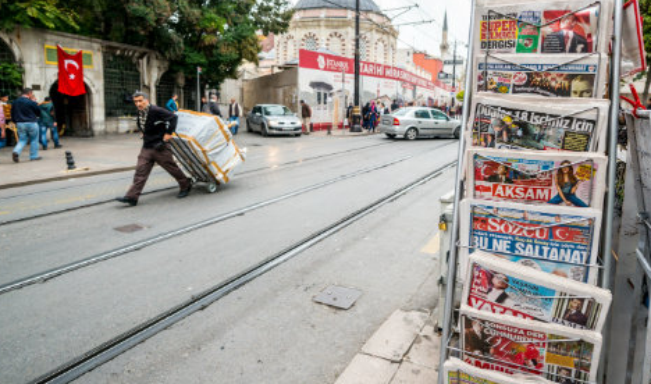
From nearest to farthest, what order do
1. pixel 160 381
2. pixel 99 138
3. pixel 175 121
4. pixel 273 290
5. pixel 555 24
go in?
pixel 555 24, pixel 160 381, pixel 273 290, pixel 175 121, pixel 99 138

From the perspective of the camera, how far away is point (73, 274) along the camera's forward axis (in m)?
4.70

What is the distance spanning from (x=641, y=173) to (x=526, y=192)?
599 millimetres

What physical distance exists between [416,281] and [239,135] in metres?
20.8

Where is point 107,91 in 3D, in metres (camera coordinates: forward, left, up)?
(21.69, 9.87, 4.62)

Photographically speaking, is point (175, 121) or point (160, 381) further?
point (175, 121)

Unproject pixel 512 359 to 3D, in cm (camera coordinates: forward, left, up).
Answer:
(179, -75, -67)

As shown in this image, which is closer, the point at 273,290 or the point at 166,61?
the point at 273,290

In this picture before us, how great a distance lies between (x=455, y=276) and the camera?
2204 millimetres

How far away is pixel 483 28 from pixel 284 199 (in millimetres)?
6145

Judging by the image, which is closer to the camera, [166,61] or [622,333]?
[622,333]

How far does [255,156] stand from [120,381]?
1196 cm

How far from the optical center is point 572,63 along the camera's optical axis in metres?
1.85

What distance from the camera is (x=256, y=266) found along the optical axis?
479 centimetres

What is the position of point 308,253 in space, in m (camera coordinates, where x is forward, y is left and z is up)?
(5.19, 0.18, -0.70)

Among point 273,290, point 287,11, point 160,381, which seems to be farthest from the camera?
point 287,11

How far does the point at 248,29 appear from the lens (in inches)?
930

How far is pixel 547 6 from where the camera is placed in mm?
1894

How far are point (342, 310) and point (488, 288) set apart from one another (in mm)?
2173

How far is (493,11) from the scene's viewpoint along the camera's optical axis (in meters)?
2.02

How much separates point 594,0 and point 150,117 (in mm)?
7252

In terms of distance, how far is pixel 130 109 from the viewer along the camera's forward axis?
2297cm

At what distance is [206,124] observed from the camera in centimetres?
811
